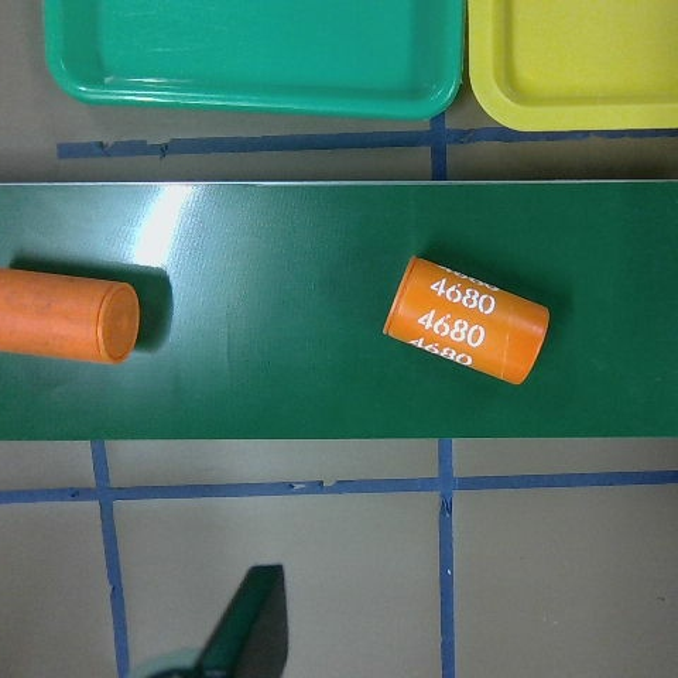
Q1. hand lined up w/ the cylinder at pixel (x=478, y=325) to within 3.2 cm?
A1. Nope

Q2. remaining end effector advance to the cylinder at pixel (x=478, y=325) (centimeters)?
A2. 19.6

